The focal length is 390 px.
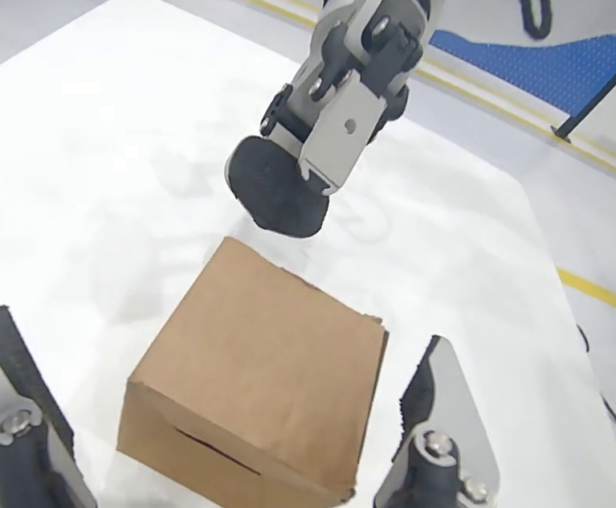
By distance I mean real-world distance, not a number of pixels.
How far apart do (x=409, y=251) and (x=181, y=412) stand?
303mm

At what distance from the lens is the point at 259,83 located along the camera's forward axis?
47.2 cm

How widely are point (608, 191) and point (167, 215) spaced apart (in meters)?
3.172

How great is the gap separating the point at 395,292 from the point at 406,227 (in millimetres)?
97

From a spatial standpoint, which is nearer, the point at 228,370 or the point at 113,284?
the point at 228,370

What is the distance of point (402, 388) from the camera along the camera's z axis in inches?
10.44

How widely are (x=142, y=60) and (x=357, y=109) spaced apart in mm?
320

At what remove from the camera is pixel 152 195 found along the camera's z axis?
278mm

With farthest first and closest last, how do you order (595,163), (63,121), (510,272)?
(595,163) → (510,272) → (63,121)

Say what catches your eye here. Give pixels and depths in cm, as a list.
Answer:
- carton (254,387): 12.3 cm

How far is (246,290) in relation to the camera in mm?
149

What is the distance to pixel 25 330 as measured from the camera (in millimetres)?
171

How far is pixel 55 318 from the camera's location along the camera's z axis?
0.601 feet

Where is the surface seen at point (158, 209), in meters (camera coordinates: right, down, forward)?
(-0.106, -0.033, 0.271)

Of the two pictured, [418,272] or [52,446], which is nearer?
[52,446]

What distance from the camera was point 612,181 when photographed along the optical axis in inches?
115.44

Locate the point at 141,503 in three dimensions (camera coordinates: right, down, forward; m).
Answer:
(-0.072, 0.109, 0.145)

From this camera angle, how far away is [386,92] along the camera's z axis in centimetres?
19.6
